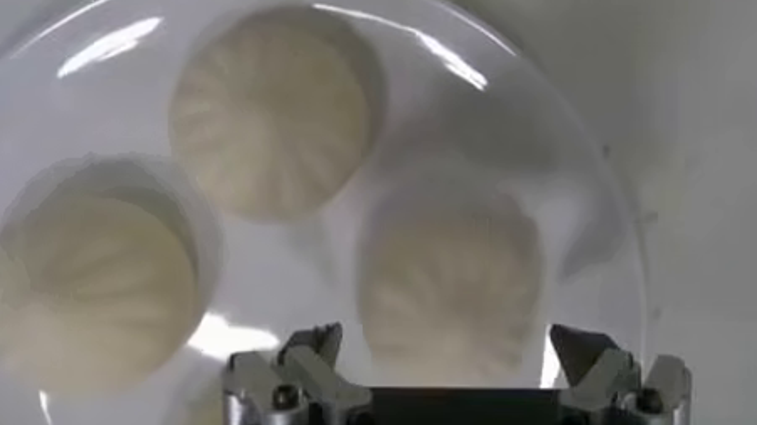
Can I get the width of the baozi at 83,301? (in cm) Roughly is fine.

8 cm

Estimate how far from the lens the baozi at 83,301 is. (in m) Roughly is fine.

0.20 m

